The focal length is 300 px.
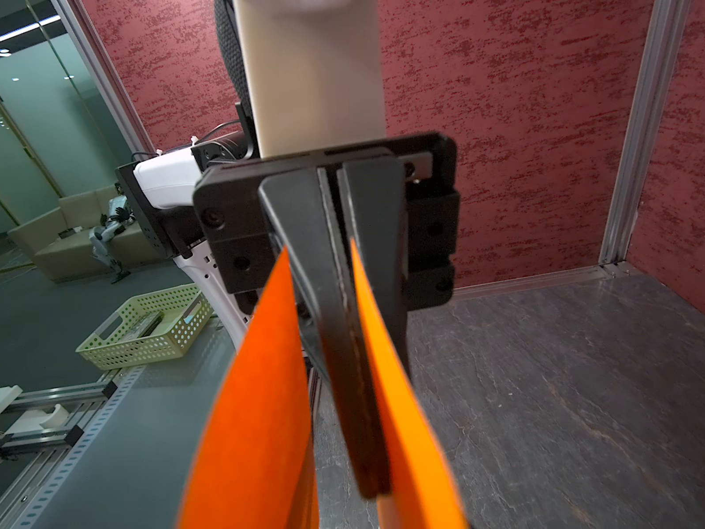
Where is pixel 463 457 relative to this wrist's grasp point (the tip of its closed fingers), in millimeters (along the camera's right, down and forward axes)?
(165, 215, 350)

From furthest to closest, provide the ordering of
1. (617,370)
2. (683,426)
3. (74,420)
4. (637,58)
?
1. (74,420)
2. (637,58)
3. (617,370)
4. (683,426)

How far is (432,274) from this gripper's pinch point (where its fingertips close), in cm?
6.5

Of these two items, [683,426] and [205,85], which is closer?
[683,426]

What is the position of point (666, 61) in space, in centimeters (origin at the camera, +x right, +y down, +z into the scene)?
(55.0, -33.1, 52.7)

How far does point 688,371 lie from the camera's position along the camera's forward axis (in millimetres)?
476

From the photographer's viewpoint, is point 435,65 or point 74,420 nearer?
point 435,65

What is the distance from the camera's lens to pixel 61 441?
1.956 ft

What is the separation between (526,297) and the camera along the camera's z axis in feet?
2.203

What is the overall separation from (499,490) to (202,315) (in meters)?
0.747

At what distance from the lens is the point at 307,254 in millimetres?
79

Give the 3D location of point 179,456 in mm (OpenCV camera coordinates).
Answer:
(-316, 326, 538)

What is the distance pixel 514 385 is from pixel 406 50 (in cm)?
59.0

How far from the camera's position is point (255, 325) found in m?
0.062

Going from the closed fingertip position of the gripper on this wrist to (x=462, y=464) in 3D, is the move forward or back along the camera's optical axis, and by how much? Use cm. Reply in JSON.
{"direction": "forward", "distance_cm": 34.1}

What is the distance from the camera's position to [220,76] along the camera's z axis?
0.572 meters

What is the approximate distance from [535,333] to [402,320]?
2.067 ft

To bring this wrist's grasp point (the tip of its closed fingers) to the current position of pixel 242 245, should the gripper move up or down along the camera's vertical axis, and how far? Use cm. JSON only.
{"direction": "up", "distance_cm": 5.6}

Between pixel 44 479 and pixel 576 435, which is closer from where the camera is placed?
pixel 576 435

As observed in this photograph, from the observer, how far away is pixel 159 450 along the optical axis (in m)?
0.555

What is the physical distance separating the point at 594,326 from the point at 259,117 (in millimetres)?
690

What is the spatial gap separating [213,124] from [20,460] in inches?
30.32

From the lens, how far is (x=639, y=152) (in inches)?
23.91

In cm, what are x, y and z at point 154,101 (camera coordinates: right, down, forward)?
(-41.1, -31.6, 59.6)

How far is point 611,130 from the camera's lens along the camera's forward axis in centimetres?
61.0

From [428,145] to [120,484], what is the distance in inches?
28.35

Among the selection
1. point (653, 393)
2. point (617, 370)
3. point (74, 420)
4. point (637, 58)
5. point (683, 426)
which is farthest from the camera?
point (74, 420)
